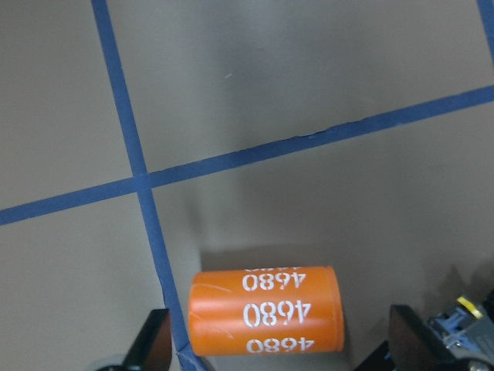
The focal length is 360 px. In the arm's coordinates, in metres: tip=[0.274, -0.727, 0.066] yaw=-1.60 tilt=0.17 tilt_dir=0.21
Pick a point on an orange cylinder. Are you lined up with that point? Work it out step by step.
Orange cylinder: at (266, 311)
Going straight down, the gripper lands at: (275, 299)
Error right in the image ≈ -0.005 m
Error up in the image ≈ -0.006 m
Image right, in the arm's axes = (cos(yaw), sin(yaw)) = (cos(-1.60), sin(-1.60)) = (-0.029, -1.000)
Image up, in the arm's axes = (-sin(yaw), cos(yaw)) = (1.000, -0.029)
Move = error right * image right + error up * image up = -0.005 * (-0.029, -1.000) + (-0.006) * (1.000, -0.029) = (-0.006, 0.005) m
New position = tip + move = (0.274, -0.727) + (-0.006, 0.005) = (0.268, -0.722) m
Distance to move = sqrt((-0.006)^2 + 0.005^2) = 0.008 m
Lined up (within 0.02 m)? 0.008 < 0.02, so yes
